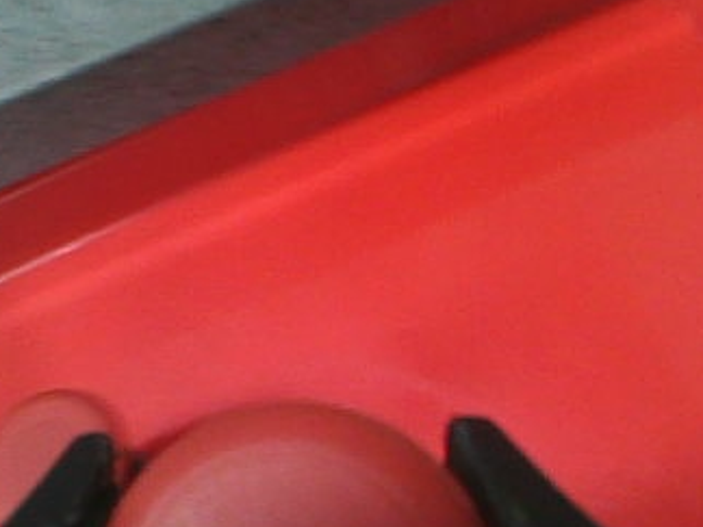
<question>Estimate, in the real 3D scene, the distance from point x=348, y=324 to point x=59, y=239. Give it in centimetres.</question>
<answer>Roughly 10.6cm in a straight line.</answer>
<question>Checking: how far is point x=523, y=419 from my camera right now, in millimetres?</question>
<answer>It's roughly 333mm from the lens.</answer>
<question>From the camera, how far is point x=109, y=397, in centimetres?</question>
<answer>It's roughly 35.1cm from the lens.</answer>
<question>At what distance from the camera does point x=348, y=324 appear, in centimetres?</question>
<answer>I'd say 35.4cm.</answer>
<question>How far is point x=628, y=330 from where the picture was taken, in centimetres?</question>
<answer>That's 34.2cm.</answer>
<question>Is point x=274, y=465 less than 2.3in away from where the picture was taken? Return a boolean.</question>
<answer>false</answer>
